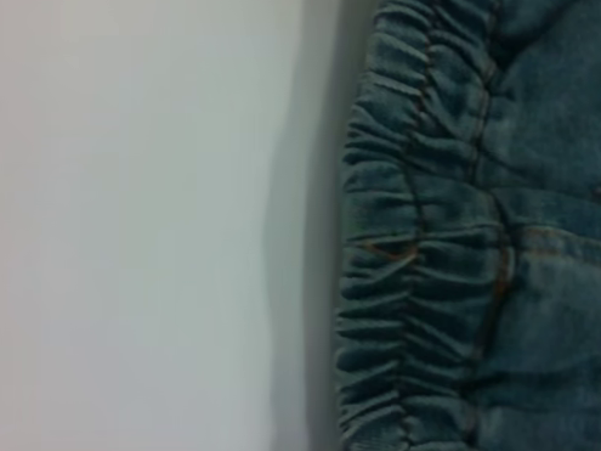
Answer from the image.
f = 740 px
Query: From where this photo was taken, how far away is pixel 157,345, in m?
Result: The depth is 0.182 m.
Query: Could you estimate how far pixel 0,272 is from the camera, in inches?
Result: That's 6.5 in.
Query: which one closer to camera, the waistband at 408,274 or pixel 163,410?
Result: Pixel 163,410 is in front.
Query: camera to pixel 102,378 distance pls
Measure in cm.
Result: About 17.3 cm from the camera.
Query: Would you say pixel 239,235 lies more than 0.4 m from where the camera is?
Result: no
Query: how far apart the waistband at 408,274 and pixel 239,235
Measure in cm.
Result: It comes to 5.1 cm.
